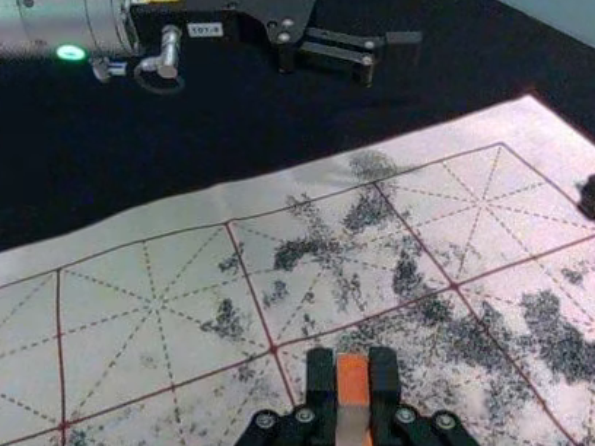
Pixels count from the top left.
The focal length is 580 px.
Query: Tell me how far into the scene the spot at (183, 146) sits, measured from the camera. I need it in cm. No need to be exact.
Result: I'd say 42 centimetres.
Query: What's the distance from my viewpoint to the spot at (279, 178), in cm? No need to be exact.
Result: 38 centimetres, roughly.
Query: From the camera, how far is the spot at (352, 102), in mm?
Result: I'd estimate 448 millimetres.
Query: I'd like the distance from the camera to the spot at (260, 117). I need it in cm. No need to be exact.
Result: I'd say 44 centimetres.
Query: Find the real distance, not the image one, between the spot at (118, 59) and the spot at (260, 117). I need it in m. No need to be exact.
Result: That's roughly 0.13 metres.
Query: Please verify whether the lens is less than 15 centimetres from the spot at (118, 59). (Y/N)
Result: N
